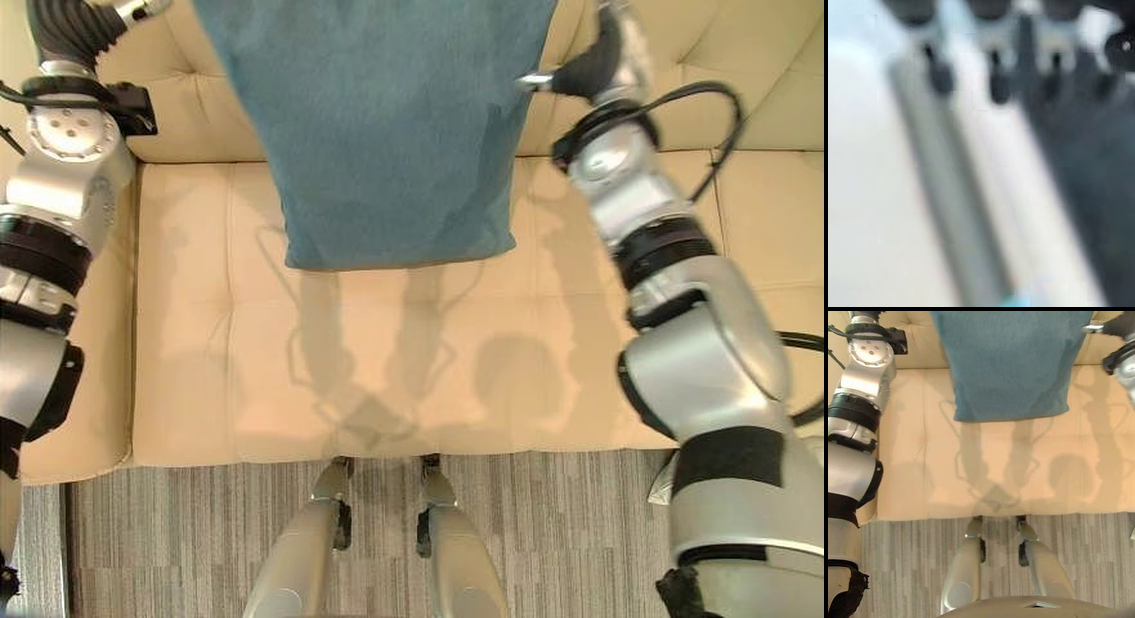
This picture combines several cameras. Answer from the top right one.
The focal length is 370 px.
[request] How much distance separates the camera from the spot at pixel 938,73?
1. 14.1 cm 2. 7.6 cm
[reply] 1
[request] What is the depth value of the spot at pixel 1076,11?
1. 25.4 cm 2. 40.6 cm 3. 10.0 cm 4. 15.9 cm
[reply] 3
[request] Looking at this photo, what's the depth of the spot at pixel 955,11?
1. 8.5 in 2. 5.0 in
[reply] 2
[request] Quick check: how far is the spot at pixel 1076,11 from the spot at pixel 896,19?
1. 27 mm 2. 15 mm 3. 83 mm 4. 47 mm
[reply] 4
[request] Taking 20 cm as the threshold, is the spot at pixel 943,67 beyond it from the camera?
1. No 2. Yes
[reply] 1
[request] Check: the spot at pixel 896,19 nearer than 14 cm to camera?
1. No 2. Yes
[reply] 2
